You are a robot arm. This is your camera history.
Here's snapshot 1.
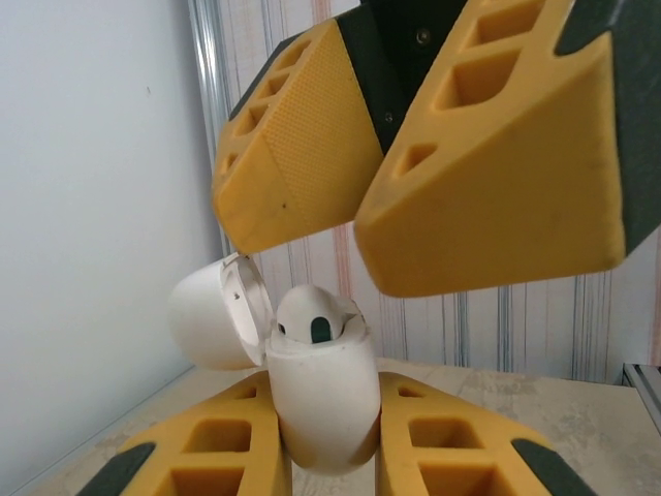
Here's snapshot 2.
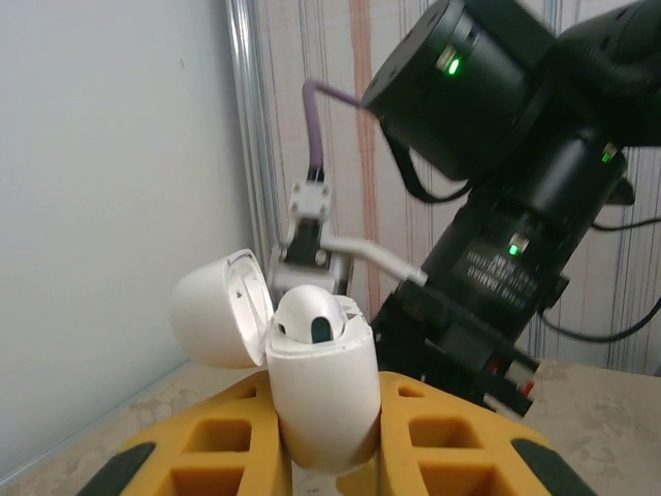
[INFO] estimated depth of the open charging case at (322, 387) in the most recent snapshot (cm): 6.6
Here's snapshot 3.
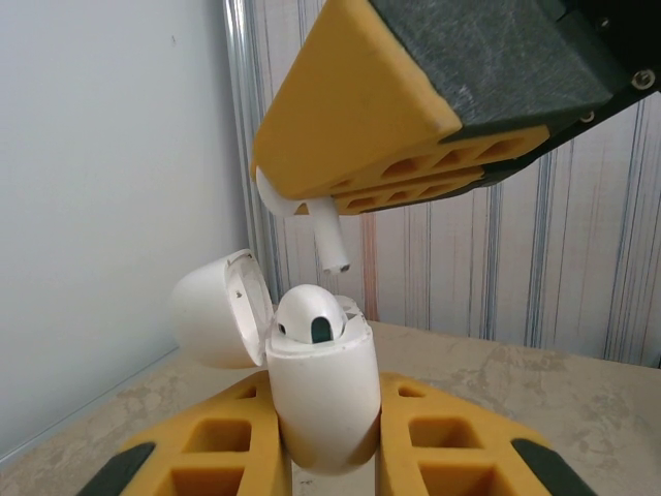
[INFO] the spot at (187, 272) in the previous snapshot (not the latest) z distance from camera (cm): 80.5
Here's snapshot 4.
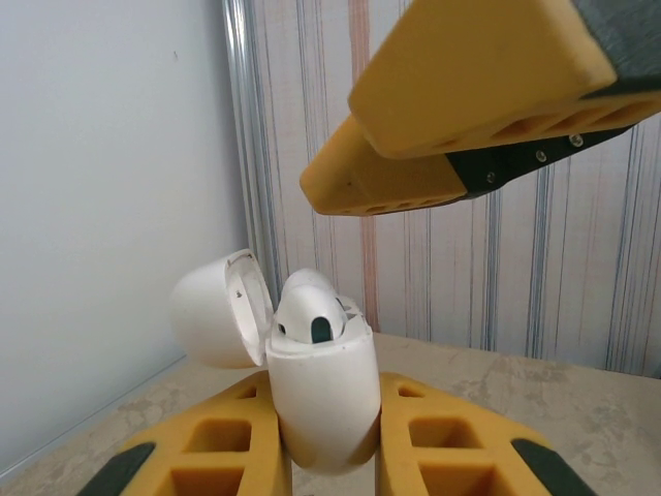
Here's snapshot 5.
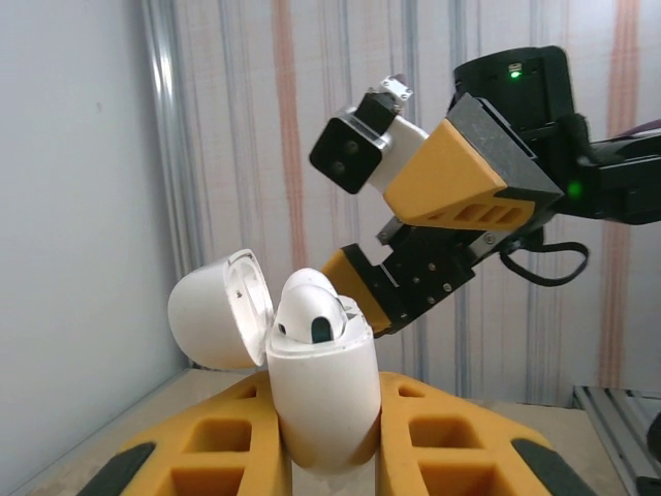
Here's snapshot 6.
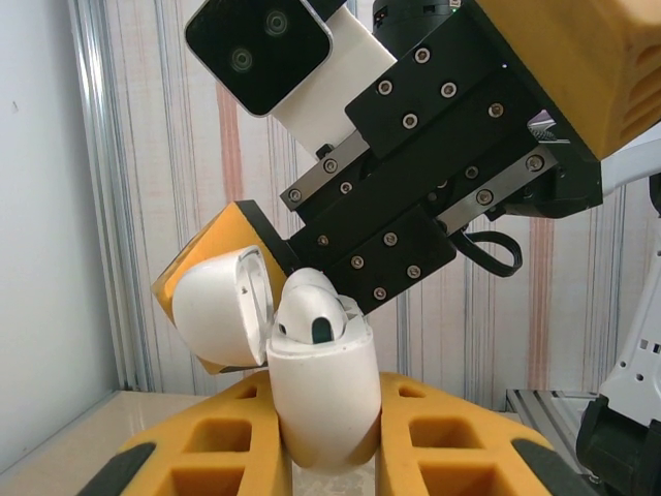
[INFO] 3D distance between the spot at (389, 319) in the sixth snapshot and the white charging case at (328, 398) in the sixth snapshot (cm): 67.1
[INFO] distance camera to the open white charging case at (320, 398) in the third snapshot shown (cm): 6.6
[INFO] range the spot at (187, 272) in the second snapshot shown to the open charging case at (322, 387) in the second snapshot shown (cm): 79.0
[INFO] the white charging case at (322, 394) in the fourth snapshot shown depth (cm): 6.6
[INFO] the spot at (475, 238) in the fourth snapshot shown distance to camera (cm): 69.3
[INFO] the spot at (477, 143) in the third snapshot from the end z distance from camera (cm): 8.0
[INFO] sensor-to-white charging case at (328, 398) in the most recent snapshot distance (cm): 6.6
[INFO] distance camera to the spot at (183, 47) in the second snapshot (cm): 76.1
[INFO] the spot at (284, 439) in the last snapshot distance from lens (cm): 7.1
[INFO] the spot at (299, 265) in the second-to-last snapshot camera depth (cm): 78.8
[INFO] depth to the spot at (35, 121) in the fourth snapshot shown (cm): 54.3
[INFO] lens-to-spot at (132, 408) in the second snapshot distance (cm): 58.9
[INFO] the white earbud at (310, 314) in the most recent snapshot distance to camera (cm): 7.0
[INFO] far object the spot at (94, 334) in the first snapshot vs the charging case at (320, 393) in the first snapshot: spot at (94, 334) in the first snapshot
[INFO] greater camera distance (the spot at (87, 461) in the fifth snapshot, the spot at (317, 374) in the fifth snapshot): spot at (87, 461) in the fifth snapshot
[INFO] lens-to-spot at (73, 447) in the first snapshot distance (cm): 63.8
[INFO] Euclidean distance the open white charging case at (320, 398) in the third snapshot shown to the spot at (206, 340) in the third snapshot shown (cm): 2.5
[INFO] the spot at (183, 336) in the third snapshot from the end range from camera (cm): 7.9
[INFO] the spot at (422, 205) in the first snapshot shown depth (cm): 5.4
